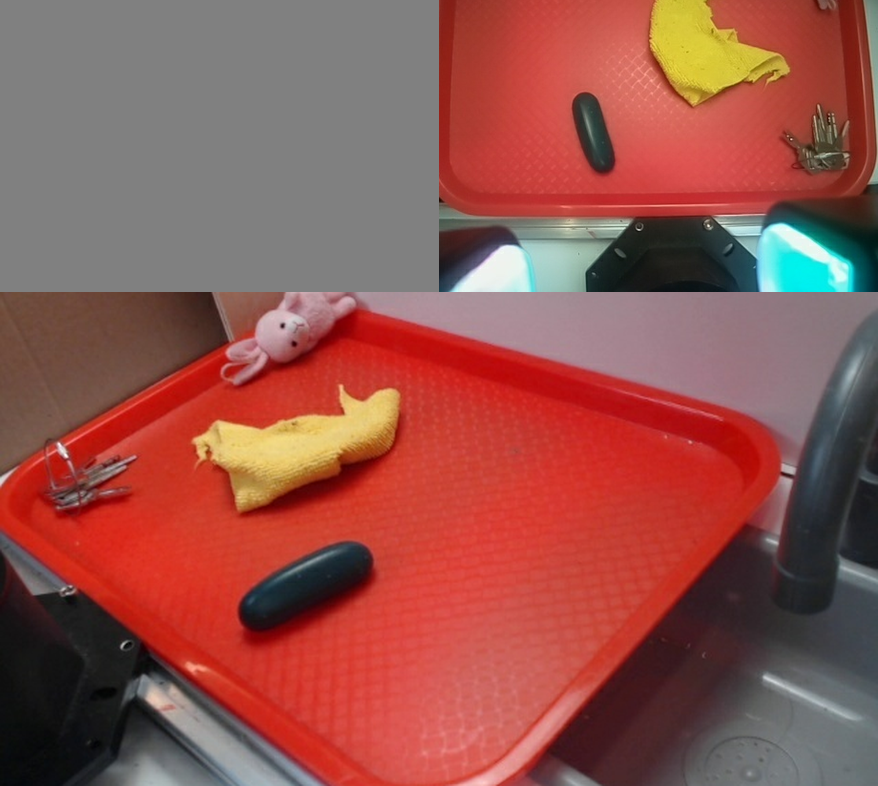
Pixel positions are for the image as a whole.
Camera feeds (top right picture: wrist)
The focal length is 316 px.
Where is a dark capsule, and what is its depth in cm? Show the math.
Pixel: (592, 133)
Endpoints: (581, 94), (605, 173)
Size in pixels = √((605 - 581)² + (173 - 94)²) = 83 px
Real size ≈ 7.1 cm
Depth = focal length · real size / size in pixels = 316 · 7.1 / 83 = 27.0 cm
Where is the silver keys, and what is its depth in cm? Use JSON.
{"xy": [820, 146], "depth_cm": 28.1}
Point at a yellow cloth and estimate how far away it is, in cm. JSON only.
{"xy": [708, 42], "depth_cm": 26.9}
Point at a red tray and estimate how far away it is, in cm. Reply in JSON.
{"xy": [645, 189], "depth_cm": 28.2}
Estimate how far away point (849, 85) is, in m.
0.29
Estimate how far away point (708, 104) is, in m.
0.29
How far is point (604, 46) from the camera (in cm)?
28.9
